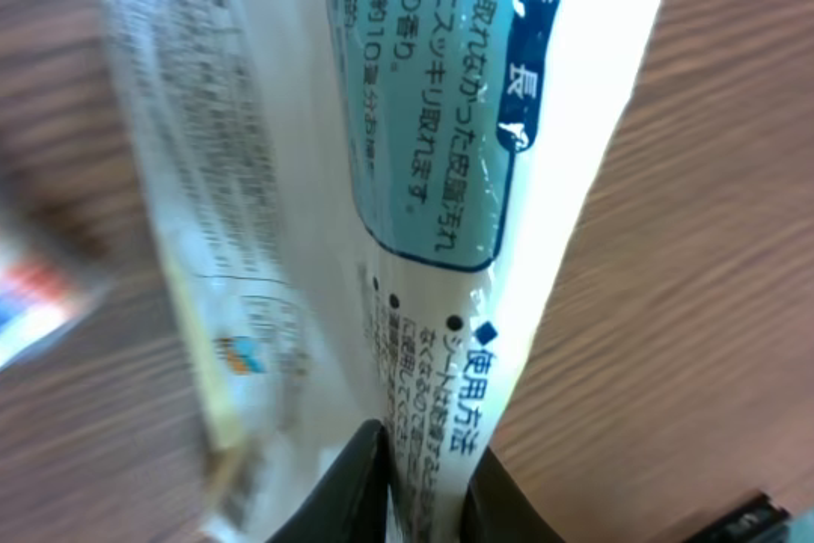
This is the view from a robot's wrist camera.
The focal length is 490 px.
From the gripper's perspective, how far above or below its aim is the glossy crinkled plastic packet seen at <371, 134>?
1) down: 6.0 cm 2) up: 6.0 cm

2

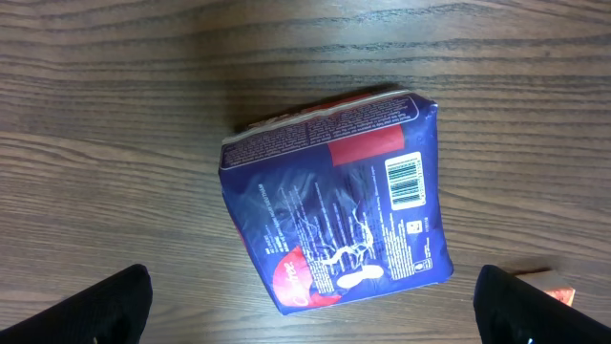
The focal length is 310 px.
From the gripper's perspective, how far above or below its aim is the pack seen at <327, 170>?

up: 0.3 cm

